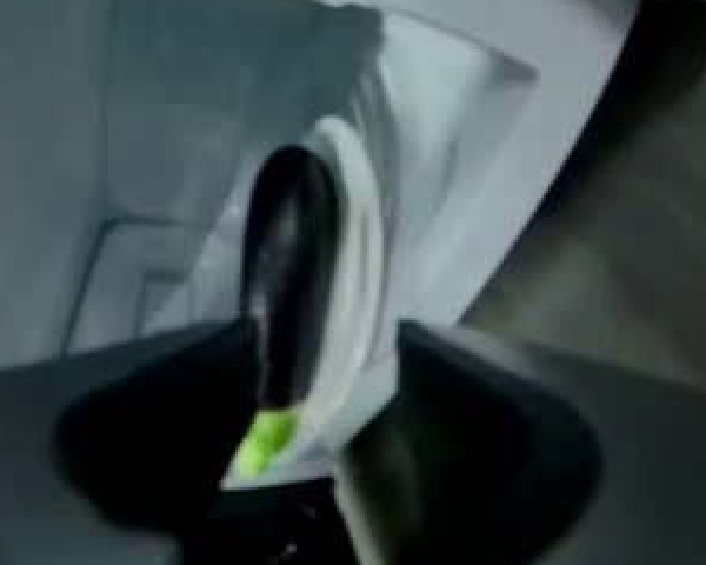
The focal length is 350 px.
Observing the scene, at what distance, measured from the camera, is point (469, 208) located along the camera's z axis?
11.5cm

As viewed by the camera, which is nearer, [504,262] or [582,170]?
[582,170]

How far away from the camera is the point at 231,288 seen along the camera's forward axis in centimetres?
36.6

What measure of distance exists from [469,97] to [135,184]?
1.145 feet

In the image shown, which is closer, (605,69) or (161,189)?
(605,69)

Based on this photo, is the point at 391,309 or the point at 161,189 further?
the point at 161,189

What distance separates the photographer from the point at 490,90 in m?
0.095

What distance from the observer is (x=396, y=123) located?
142 millimetres

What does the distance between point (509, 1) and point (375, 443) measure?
25.9 cm

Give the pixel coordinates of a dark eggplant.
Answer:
(285, 241)

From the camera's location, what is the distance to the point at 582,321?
12.5cm

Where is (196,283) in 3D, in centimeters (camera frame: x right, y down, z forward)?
(-16.5, 0.8, 36.7)

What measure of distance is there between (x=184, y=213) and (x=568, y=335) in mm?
372

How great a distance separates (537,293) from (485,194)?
2.26 inches

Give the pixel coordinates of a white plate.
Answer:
(361, 229)

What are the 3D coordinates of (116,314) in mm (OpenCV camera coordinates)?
(-213, 42, 299)

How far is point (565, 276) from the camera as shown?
0.130m

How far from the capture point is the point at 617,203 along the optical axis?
109 millimetres

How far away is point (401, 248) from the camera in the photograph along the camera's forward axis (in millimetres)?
149
